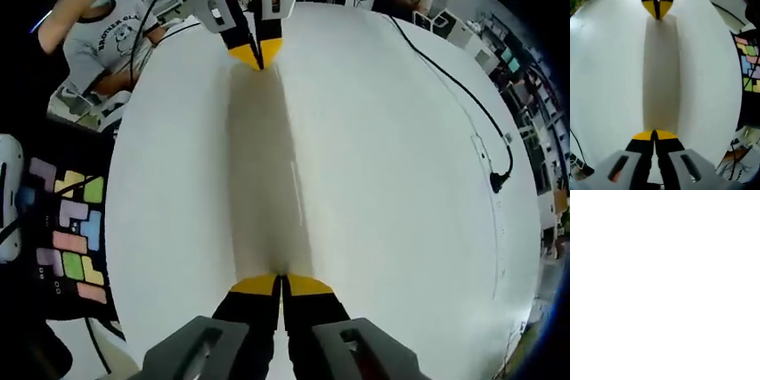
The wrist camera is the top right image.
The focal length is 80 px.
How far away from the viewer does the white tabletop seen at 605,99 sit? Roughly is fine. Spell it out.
fourteen centimetres

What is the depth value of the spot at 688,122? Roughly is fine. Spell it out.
fifteen centimetres

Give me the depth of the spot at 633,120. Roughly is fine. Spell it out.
fifteen centimetres

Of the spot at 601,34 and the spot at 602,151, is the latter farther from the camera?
yes

